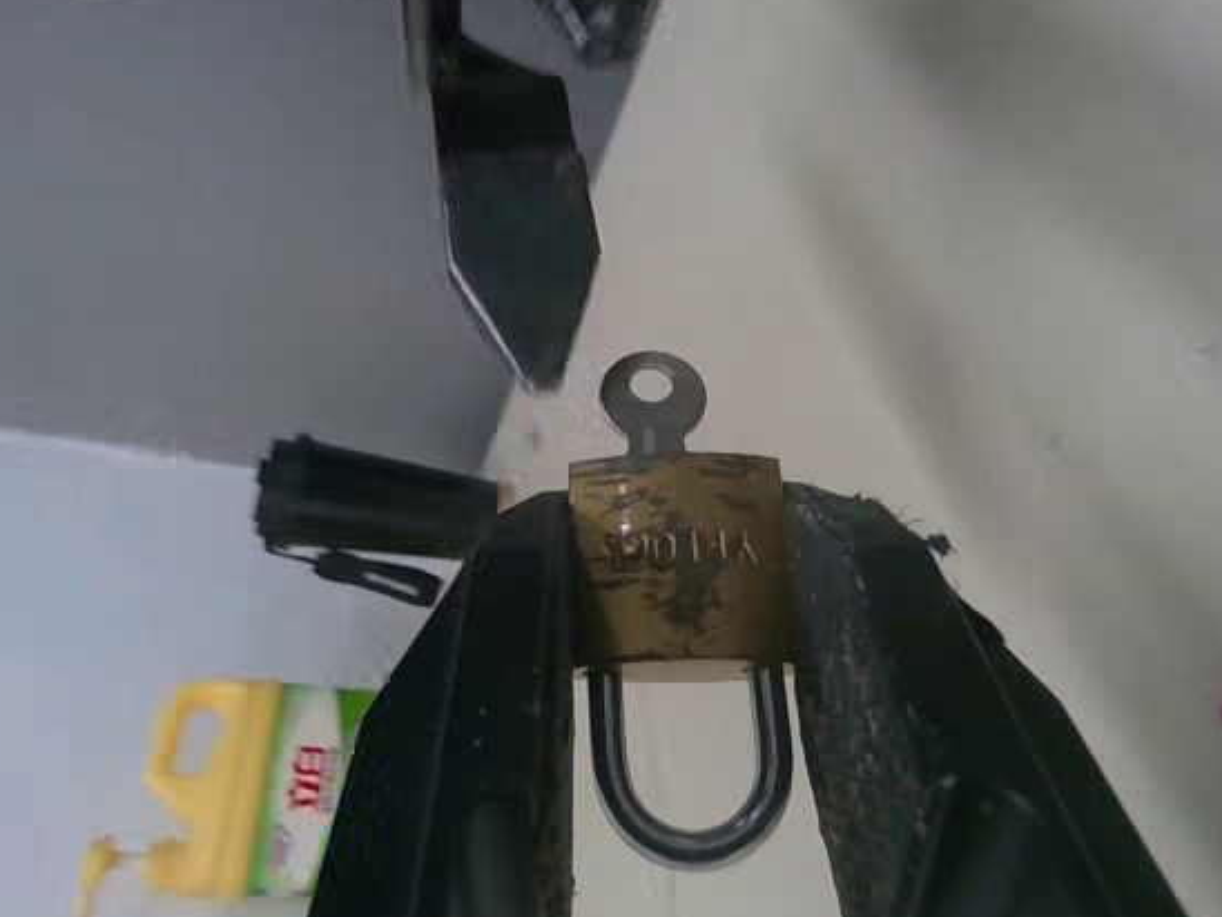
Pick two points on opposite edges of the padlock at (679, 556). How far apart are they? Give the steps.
Actual span ≈ 5.8 cm
Endpoints: (674, 357), (689, 867)
Span in pixels = sqrt((689 - 674)^2 + (867 - 357)^2) = 510 px
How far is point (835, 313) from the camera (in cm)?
29.7
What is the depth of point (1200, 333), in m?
0.168
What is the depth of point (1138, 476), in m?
0.177
